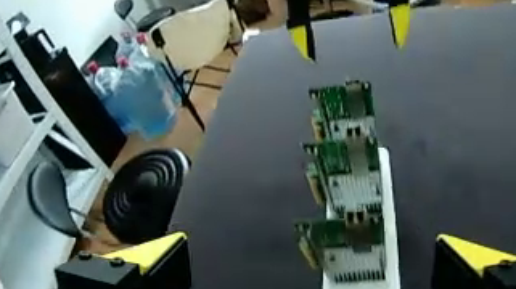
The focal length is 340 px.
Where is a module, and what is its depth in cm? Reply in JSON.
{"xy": [343, 244], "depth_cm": 24.1}
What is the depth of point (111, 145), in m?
1.761
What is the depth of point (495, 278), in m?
0.067
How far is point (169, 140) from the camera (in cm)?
181.0
